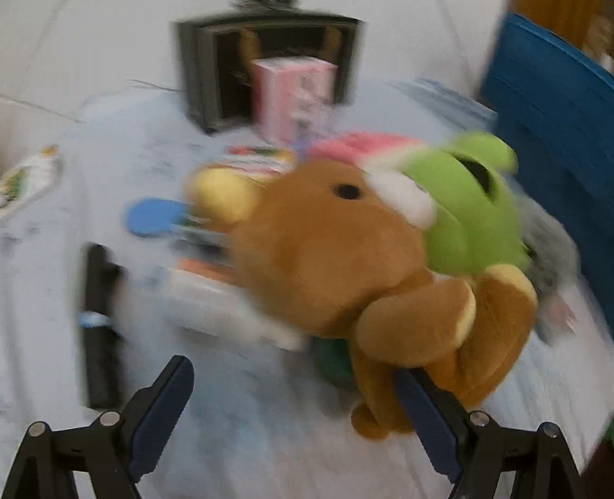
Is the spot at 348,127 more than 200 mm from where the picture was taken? Yep.
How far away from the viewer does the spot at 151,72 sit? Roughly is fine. ~447 mm.
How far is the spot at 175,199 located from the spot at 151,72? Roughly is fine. ~387 mm.
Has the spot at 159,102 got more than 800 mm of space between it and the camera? Nope.
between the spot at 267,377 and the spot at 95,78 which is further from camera The spot at 95,78.
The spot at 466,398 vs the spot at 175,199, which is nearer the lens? The spot at 466,398.
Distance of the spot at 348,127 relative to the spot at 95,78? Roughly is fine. ~519 mm.
